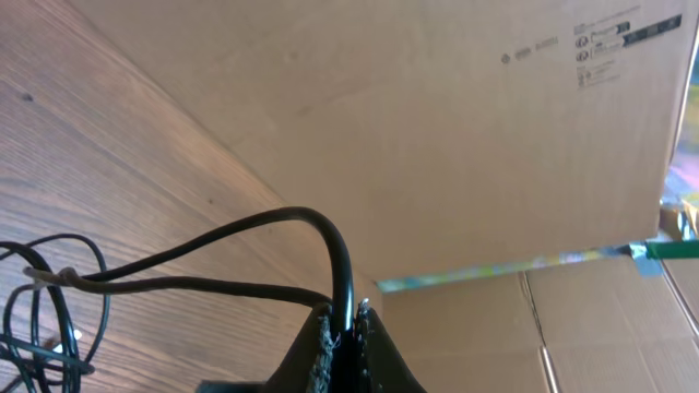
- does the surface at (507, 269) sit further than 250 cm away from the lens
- No.
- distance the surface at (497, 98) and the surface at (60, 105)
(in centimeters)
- 62.7 cm.
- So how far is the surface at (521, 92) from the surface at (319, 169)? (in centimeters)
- 39.8 cm.
